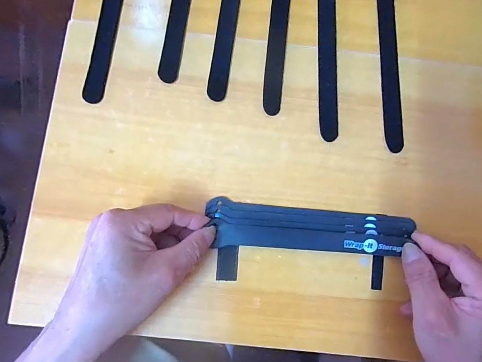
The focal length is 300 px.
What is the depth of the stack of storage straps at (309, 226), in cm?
28.7
